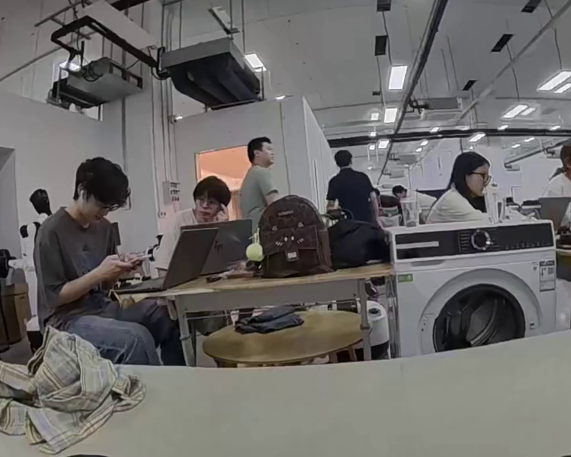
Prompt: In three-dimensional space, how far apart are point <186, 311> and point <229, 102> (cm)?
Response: 533.4 cm

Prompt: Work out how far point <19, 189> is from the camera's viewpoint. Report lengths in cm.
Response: 409.4 cm

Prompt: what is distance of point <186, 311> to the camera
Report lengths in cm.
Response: 154.1 cm

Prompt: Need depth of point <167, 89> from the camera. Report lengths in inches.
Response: 247.7 in

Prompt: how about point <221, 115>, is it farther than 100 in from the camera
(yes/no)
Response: yes

